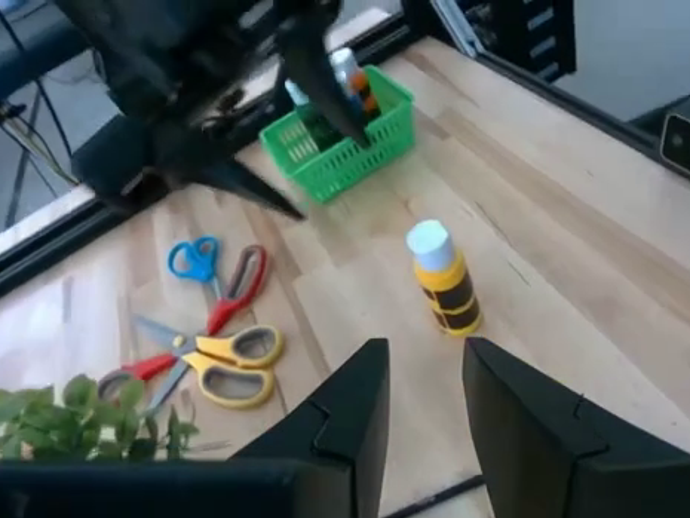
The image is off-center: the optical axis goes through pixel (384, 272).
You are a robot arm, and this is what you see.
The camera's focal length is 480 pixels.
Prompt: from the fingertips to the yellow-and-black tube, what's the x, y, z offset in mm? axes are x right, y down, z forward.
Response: [26, -20, 193]

